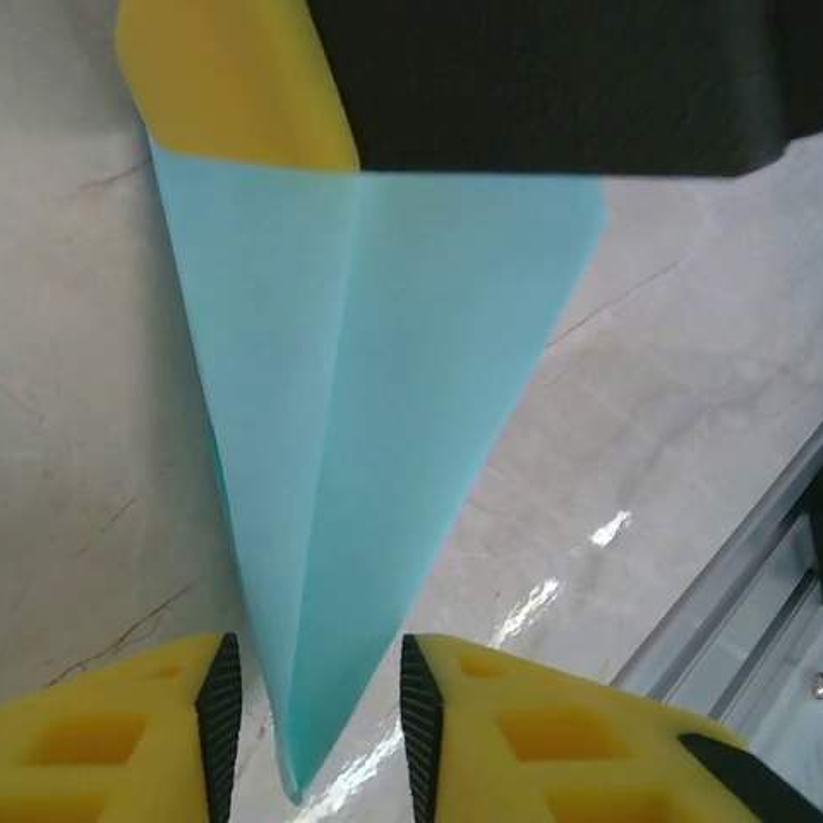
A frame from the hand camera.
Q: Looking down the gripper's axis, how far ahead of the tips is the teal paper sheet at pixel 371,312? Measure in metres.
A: Roughly 0.050m
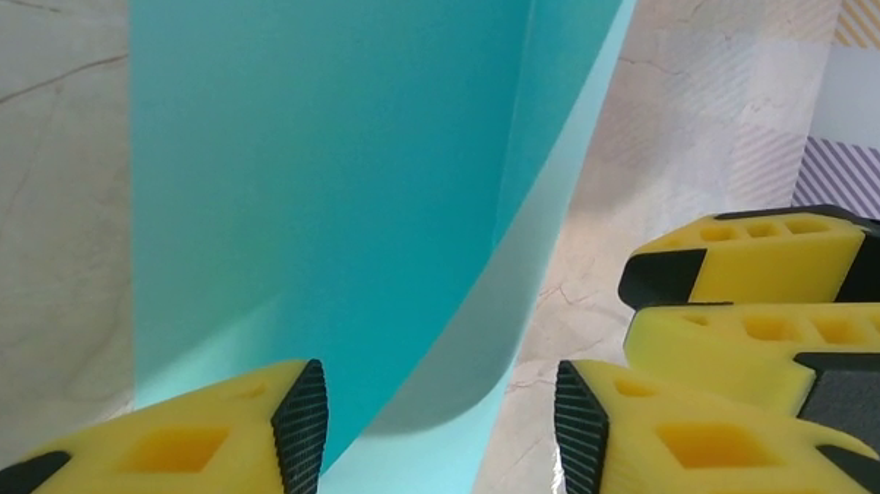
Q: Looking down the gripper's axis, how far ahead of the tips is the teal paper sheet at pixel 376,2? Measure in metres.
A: Roughly 0.044m
